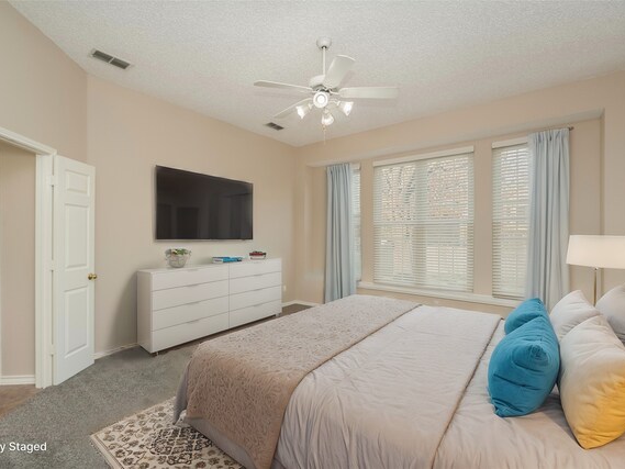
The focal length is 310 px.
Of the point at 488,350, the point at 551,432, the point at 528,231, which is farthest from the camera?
the point at 528,231

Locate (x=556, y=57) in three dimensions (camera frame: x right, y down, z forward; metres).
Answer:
(2.20, -1.60, 2.89)

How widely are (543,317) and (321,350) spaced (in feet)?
4.25

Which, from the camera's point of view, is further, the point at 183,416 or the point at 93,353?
the point at 93,353

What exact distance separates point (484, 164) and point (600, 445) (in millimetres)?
3640

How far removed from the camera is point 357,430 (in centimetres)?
126

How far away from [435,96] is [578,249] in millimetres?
2129

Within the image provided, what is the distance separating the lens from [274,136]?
5.08m

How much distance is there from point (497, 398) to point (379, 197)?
391cm

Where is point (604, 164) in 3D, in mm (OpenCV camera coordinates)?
(2933, -708, 3239)

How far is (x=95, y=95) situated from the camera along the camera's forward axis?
3081mm

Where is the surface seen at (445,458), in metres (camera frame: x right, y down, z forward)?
(0.46, 0.79, 1.10)

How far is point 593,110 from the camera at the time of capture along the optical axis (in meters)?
3.27

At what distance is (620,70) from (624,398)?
3.53 m

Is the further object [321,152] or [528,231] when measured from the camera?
[321,152]

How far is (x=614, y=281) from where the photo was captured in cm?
315

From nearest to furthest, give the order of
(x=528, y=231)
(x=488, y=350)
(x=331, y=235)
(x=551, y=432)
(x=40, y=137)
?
(x=551, y=432) < (x=488, y=350) < (x=40, y=137) < (x=528, y=231) < (x=331, y=235)

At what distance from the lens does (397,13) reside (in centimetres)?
227

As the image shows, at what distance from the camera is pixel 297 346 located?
76.3 inches

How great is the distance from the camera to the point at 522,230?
3.94 m

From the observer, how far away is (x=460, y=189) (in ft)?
14.2

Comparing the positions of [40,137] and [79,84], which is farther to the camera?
[79,84]

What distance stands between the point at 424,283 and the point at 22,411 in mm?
4581
